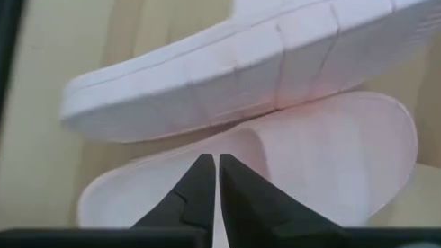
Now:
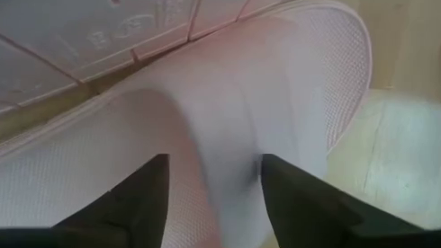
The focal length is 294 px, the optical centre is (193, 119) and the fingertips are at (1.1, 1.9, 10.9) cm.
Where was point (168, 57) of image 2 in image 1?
[262, 118]
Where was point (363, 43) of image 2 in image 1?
[408, 127]
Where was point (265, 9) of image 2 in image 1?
[327, 96]
